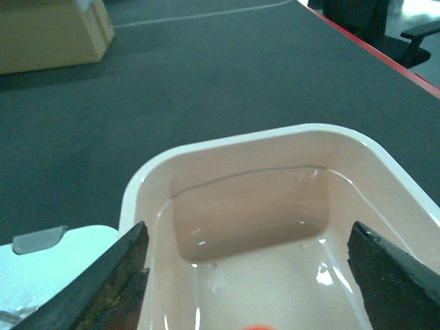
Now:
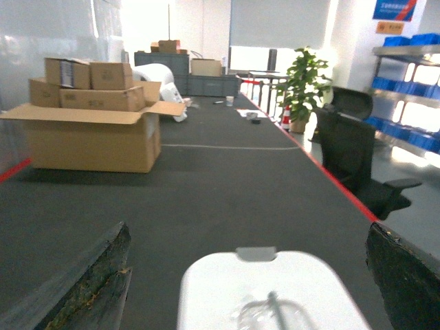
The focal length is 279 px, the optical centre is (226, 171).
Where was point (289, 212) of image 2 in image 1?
[286, 78]
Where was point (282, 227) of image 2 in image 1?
[279, 96]
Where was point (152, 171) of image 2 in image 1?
[104, 59]
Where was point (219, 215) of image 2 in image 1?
[195, 96]
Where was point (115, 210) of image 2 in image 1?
[59, 112]
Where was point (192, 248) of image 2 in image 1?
[162, 141]
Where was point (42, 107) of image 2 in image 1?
out of view
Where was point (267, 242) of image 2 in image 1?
[261, 117]
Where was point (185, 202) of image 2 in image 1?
[150, 88]
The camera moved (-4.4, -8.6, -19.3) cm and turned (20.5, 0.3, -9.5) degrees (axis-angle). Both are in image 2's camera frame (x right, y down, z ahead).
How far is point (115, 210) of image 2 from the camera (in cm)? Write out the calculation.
Match in image 1: (59, 112)
Lens distortion: small
Corrected for the turn = (59, 112) rotated by (-20.5, -0.3, 9.5) degrees = (65, 186)
Shift in x = 65 - 115 = -50 px
Pixels from centre = 65 - 226 = -161 px
Depth = (focal length * move right - pixels from centre * move ahead) / shift = (279 * (-4.4) - (-161) * (-19.3)) / (-50) = (-1227.6 - 3107.3) / (-50) = -4334.9 / (-50) = 86.7 cm
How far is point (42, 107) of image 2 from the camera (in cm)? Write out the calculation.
Match in image 1: out of view, so can't triangulate
Estimated depth ~ 99.0 cm
